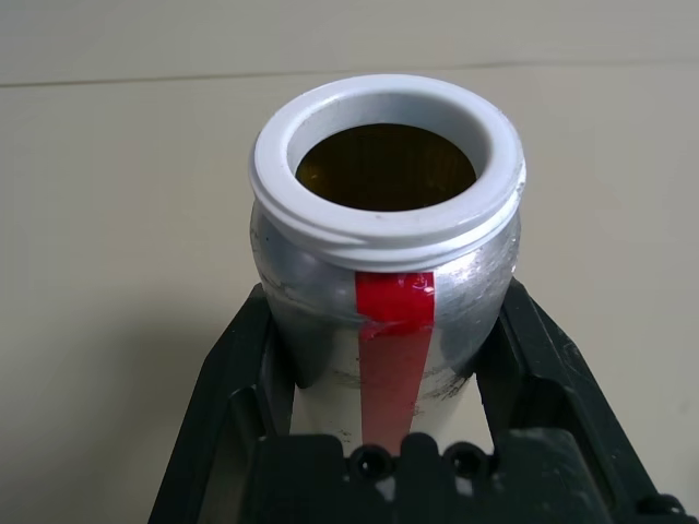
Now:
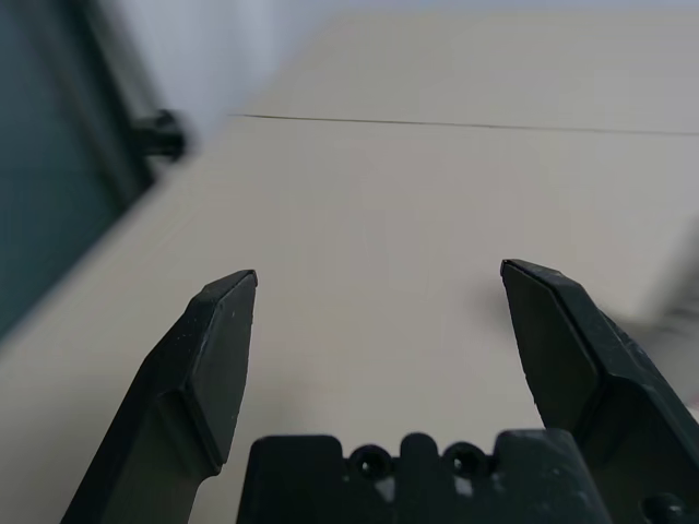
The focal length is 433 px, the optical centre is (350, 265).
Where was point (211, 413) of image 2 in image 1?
on the gripper
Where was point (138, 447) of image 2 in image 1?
on the gripper
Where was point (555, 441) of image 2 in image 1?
on the gripper
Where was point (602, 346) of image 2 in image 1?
on the gripper
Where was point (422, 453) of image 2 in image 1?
on the gripper
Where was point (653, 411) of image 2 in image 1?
on the gripper
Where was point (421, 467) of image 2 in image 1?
on the gripper
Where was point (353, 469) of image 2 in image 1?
on the gripper
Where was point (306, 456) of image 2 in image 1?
on the gripper
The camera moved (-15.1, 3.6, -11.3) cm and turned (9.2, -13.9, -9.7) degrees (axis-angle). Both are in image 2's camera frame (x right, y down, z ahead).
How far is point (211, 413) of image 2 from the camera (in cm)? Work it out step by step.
Match in image 1: it moves with the camera, so can't triangulate
Estimated depth: about 8.4 cm
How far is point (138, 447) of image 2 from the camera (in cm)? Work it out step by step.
Match in image 1: it moves with the camera, so can't triangulate
Estimated depth: about 6.8 cm
